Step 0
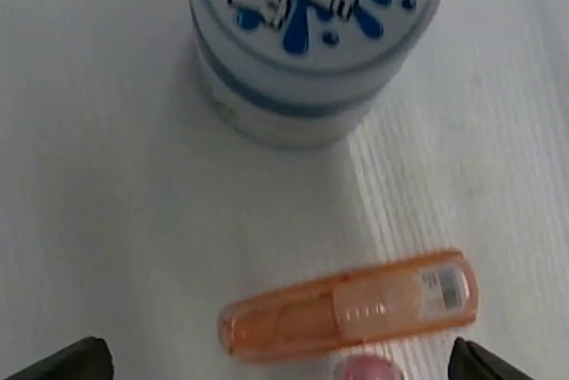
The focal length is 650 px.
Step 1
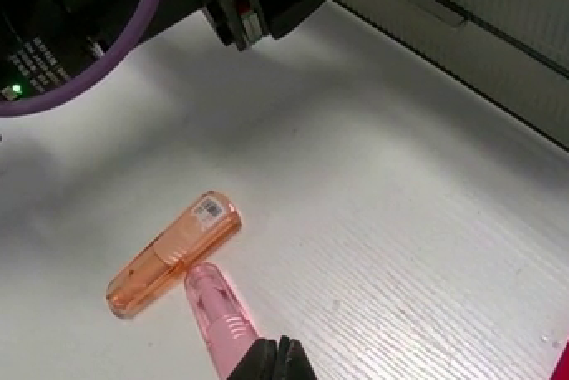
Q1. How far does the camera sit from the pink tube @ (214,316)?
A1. Roughly 33.3cm.

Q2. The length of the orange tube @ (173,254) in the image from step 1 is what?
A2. Best guess, 8.7cm.

